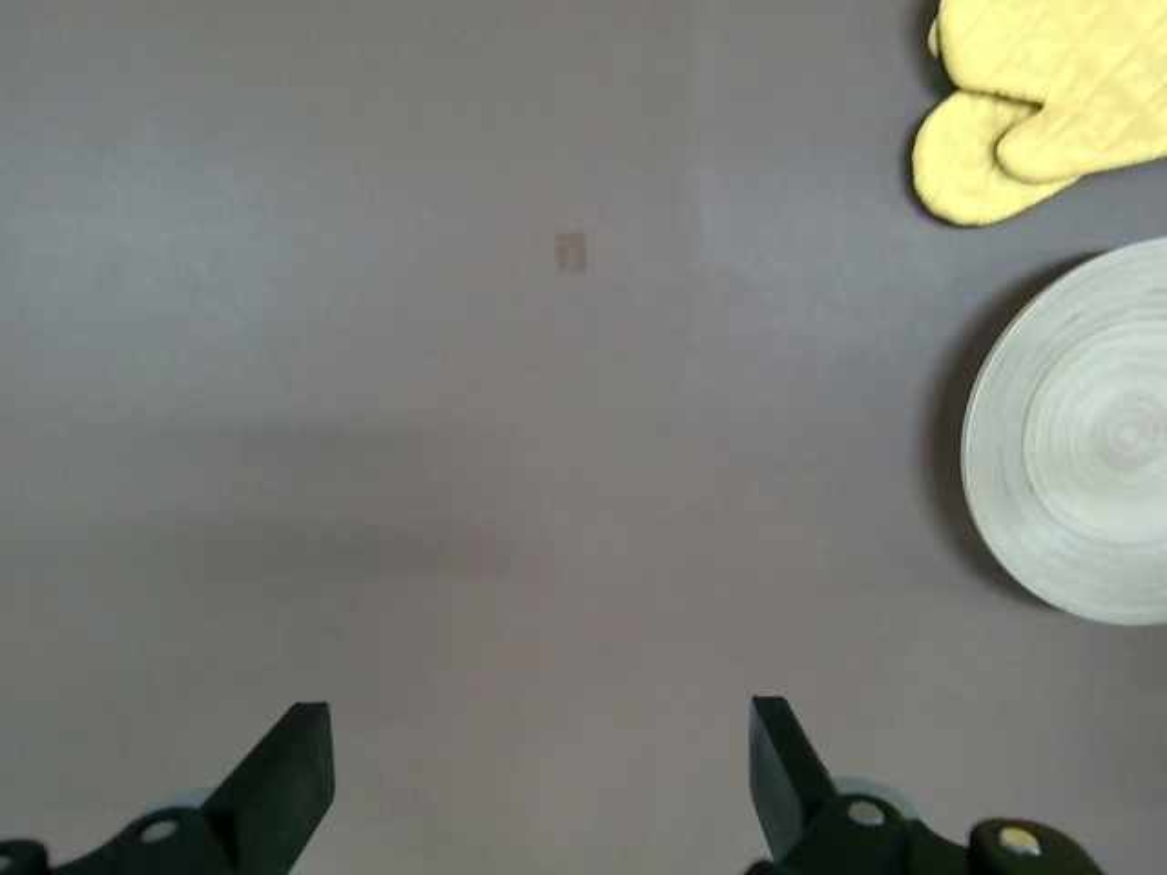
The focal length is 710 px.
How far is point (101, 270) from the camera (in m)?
0.556
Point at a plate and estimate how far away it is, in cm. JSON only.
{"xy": [1063, 445], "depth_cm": 55.7}
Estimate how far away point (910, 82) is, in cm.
53.3
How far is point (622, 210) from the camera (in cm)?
54.7
